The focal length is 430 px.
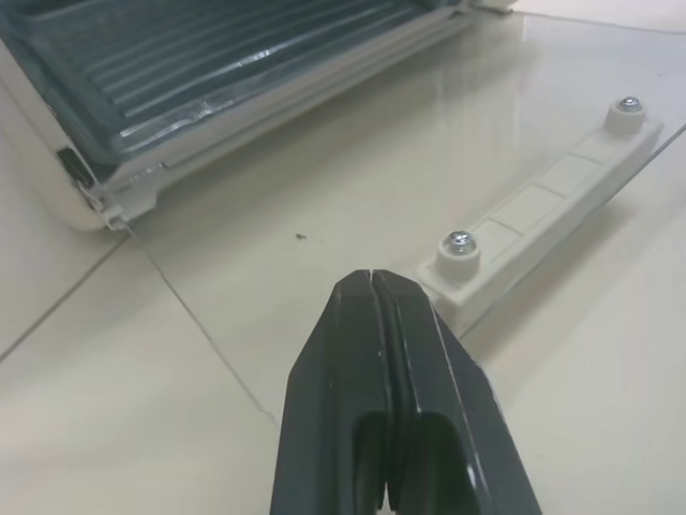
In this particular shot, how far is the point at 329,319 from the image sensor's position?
0.247ft

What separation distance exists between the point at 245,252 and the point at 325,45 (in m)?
0.129

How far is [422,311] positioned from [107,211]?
0.518ft

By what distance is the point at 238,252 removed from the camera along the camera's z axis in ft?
0.572

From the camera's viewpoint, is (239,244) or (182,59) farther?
(182,59)

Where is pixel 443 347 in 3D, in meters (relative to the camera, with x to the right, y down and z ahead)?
(0.016, 0.014, 0.068)

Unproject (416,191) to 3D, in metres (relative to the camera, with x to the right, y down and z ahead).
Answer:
(0.033, -0.030, 0.190)

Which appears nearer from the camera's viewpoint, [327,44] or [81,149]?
[81,149]

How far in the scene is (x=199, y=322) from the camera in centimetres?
15.3

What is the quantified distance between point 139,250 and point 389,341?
148 millimetres

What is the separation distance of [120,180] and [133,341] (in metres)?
0.067

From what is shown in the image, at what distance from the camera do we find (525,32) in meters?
0.289

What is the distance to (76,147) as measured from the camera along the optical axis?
16.8 cm

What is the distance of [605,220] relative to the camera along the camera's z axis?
0.164 metres

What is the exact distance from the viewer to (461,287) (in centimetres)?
12.6

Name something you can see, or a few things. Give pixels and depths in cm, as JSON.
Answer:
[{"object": "handle", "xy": [549, 203], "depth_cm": 14.3}]

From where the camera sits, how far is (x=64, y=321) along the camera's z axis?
0.162 m
